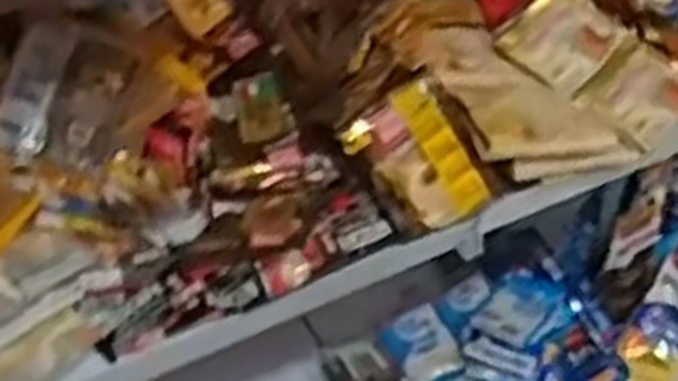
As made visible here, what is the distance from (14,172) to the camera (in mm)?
776

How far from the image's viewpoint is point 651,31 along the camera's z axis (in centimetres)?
96.5

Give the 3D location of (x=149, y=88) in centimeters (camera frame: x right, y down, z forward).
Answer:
(-13.8, -7.5, 83.2)

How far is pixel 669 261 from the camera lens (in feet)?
4.159

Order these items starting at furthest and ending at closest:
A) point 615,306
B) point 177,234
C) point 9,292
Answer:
point 615,306, point 177,234, point 9,292

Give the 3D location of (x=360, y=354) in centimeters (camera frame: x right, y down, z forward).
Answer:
(2.3, 17.4, 120.9)

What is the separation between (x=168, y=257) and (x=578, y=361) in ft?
1.888

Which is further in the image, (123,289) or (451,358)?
(451,358)

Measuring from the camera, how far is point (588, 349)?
1.227m

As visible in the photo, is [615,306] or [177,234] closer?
[177,234]

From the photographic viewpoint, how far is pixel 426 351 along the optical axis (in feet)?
4.111

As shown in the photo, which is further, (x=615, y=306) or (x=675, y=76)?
(x=615, y=306)

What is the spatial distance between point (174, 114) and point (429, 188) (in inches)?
7.71

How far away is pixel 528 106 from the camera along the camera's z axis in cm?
88.1

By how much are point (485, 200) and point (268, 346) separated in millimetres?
478

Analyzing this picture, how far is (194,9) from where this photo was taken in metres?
0.877

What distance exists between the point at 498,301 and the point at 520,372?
85 millimetres

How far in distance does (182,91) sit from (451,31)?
0.822ft

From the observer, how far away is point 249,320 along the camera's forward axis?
2.634ft

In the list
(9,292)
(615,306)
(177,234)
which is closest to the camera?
(9,292)

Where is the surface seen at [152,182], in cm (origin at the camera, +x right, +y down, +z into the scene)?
(-13.2, -0.6, 80.7)

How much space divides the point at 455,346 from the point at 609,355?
0.165 m

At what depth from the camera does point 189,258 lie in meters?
0.798
